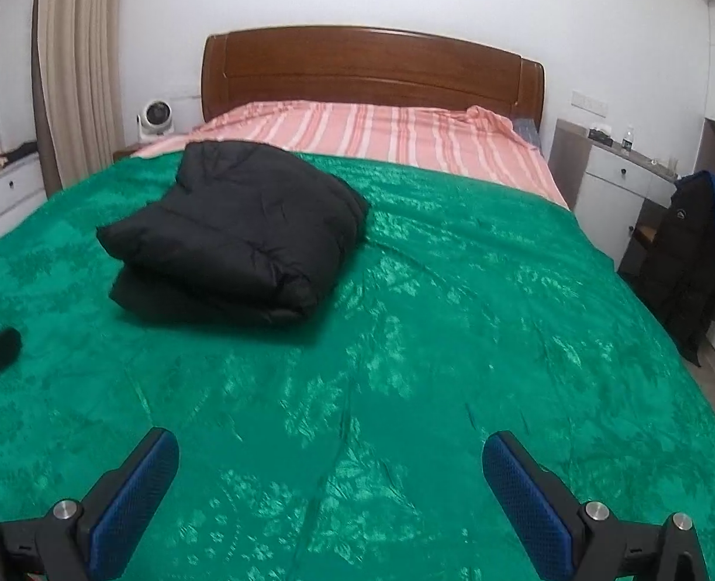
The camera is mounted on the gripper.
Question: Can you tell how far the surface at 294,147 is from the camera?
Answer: Approximately 4.5ft.

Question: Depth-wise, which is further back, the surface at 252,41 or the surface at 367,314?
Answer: My answer is the surface at 252,41.

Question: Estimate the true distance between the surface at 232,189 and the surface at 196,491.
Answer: roughly 1.2ft

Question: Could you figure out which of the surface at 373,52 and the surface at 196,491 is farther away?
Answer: The surface at 373,52 lies farther out.

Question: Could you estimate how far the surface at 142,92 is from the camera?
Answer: That's 6.4ft.

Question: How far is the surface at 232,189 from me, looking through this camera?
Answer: It's 1.4ft away.

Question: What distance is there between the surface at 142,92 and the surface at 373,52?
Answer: It comes to 5.4ft.

